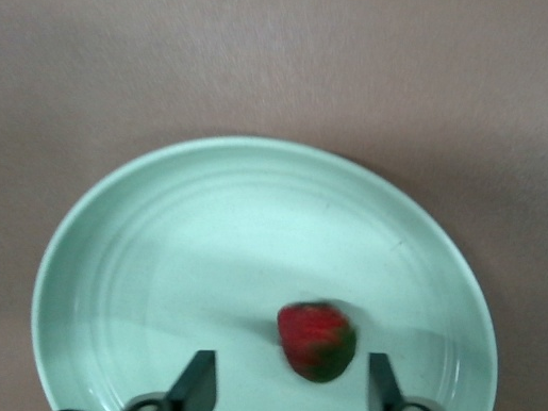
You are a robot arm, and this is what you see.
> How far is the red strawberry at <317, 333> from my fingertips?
0.9 inches
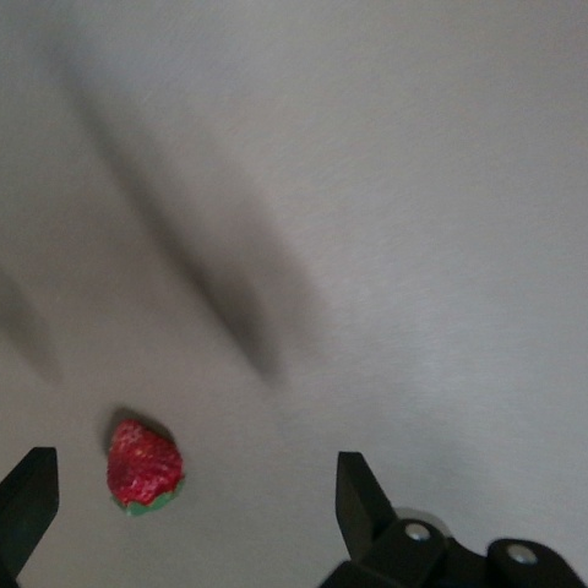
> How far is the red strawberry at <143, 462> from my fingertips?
1.5 inches
